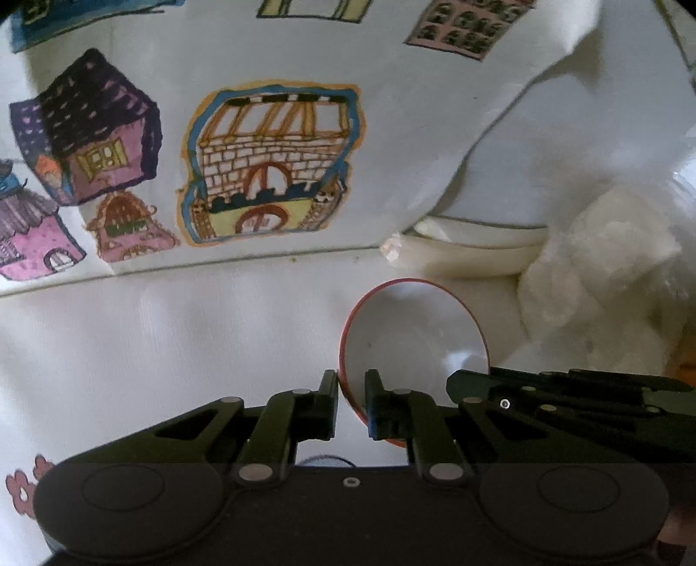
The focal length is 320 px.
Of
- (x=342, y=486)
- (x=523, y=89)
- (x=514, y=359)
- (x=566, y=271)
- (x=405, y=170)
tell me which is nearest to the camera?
(x=342, y=486)

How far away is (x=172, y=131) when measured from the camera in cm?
9.7

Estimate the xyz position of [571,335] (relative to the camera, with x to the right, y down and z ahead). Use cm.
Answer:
(16.8, 2.8, 20.6)

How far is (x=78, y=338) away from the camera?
0.460 feet

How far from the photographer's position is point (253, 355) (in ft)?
0.574

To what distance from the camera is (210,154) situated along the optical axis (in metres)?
0.114

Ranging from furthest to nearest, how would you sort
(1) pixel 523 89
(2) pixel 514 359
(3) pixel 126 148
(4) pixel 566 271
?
(2) pixel 514 359 > (4) pixel 566 271 > (1) pixel 523 89 > (3) pixel 126 148

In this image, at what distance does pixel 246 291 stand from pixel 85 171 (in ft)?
0.380

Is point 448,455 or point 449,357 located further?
point 449,357

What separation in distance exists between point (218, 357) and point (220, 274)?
50mm

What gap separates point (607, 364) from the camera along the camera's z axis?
0.222 meters

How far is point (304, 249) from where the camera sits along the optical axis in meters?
0.199

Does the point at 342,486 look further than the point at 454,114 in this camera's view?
No

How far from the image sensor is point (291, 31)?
75mm

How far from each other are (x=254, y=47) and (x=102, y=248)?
0.132m

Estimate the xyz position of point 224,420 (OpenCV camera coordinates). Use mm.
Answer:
(-35, 33, 80)

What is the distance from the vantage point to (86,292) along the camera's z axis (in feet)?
0.492

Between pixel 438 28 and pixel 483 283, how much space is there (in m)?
0.201

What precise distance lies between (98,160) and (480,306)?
0.255 meters

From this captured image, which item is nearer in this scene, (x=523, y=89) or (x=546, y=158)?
(x=523, y=89)

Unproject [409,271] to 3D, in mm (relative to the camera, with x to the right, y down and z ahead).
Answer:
(41, -19, 226)

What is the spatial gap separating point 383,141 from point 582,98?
12.2cm

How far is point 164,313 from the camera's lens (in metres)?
0.165
